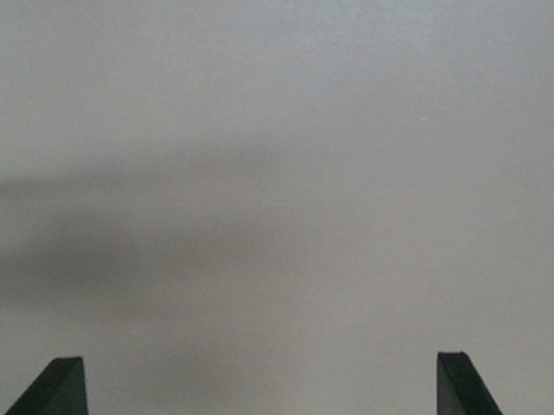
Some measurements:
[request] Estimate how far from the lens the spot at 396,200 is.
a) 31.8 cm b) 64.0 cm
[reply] b
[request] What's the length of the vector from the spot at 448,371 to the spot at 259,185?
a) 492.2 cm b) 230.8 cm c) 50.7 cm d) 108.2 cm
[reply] c
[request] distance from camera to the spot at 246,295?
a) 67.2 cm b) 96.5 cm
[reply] a
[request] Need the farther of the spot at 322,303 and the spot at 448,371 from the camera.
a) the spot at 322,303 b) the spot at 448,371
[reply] a
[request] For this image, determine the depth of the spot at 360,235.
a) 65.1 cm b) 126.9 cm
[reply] a
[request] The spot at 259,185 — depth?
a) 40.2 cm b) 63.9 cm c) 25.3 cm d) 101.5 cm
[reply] b
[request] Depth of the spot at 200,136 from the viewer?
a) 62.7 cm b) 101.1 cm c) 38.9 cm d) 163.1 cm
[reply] a
